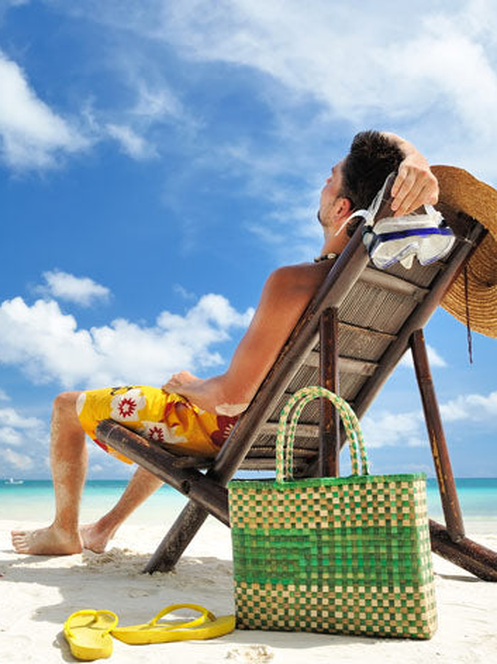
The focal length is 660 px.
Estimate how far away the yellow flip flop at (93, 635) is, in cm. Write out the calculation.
Edge pixels: (62, 626), (116, 626)
Actual size ~ 17.2 cm
Size in the image = 116 - 62 = 54 px
Depth = focal length * actual size / size in the image = 660 * 17.2 / 54 = 210.2 cm
